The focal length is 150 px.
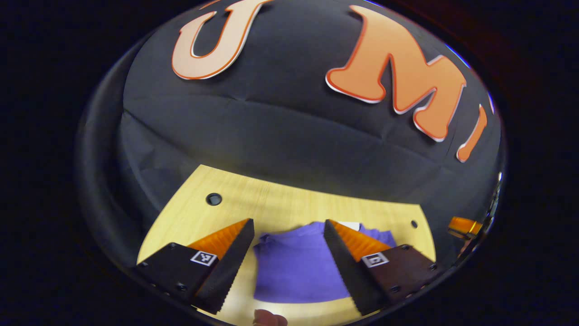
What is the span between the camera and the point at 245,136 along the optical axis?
1.236 feet

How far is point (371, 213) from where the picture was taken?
50.9cm

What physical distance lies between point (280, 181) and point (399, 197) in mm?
513

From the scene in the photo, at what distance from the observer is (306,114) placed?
12.04 inches

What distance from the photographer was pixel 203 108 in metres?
0.328

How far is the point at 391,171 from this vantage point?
37.4 cm

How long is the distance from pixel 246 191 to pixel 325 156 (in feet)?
1.062

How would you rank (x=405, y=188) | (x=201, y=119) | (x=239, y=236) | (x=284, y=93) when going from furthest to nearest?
(x=405, y=188)
(x=201, y=119)
(x=284, y=93)
(x=239, y=236)

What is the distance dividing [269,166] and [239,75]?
0.308 m

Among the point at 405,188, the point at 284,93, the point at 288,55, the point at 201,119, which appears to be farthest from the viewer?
the point at 405,188

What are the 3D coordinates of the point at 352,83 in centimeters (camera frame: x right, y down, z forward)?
(12.7, -18.5, 22.6)

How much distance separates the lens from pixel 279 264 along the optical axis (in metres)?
0.298

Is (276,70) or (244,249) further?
(276,70)

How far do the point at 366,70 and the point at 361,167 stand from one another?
298 millimetres

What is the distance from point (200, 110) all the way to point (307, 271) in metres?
0.588

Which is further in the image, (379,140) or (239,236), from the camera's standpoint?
(379,140)

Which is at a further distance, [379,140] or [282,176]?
[282,176]

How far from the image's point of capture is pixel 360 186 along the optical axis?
453 mm

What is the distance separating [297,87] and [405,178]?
1.549 feet

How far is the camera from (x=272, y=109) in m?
0.311

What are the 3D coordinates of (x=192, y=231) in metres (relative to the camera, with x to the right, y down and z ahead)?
(-0.292, 0.226, 0.327)

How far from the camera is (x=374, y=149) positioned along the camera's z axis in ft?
1.095

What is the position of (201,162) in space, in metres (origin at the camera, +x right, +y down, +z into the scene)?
(-0.344, -0.015, 0.497)
